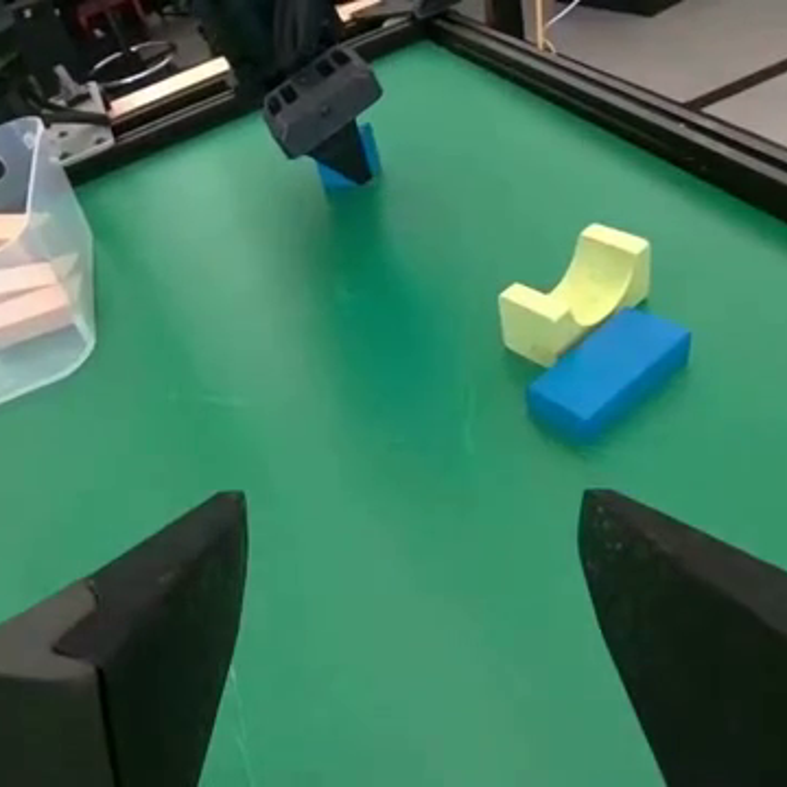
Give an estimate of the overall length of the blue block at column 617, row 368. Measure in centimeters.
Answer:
6.4 centimetres
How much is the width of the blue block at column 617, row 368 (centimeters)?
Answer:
3.2 centimetres
